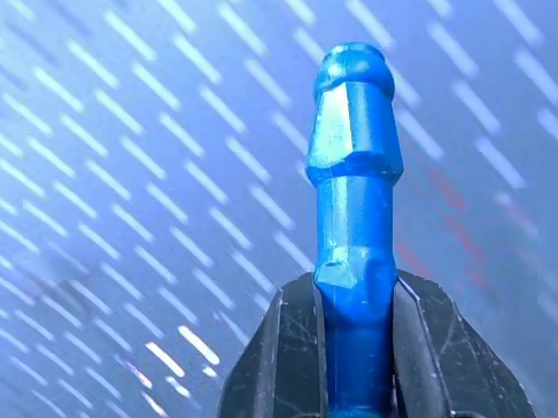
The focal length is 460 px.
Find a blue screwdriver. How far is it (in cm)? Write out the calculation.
Position in the image: (351, 217)
Opposite edges: (316, 283), (394, 283)
Apparent size = 394 - 316 = 78 px
Actual size ≈ 1.6 cm
Distance from the camera = focal length × actual size / apparent size = 460 × 1.6 / 78 = 9.4 cm
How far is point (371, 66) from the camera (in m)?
0.101
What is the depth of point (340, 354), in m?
0.087
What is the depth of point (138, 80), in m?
0.194
